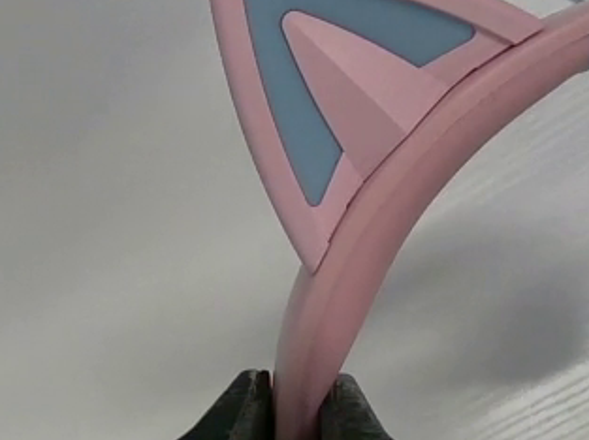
Pick the farther one: pixel (433,83) or pixel (207,47).

Pixel (207,47)

Tell me the distance from the viewpoint to pixel (247,34).

0.120 meters

What depth does the camera see pixel (74,104) at?

0.293 meters

Work out how far pixel (96,200) is from the camera's viewpoint.

0.293 meters

